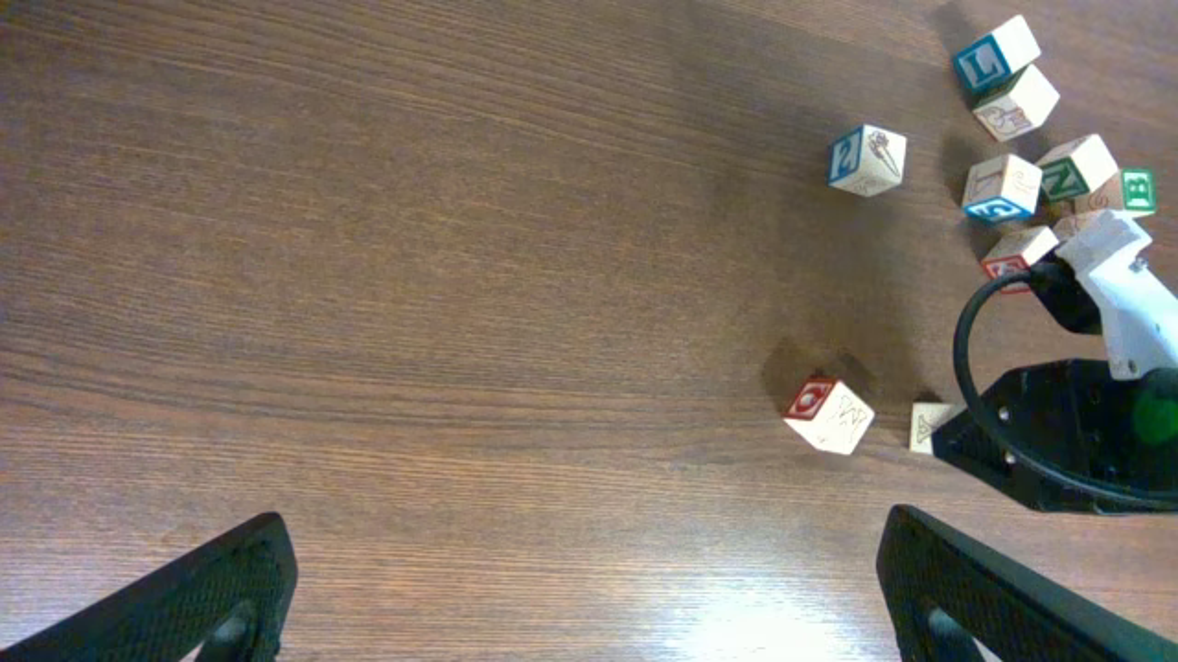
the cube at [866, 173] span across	4 centimetres.
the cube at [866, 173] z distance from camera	35 centimetres.
